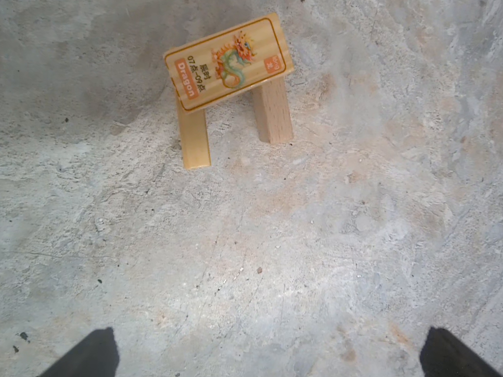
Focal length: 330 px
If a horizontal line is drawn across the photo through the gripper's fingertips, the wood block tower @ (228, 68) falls above it.
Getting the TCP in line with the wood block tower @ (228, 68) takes 18 millimetres left and 51 millimetres up.
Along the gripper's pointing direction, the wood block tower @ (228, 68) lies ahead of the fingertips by 102 millimetres.
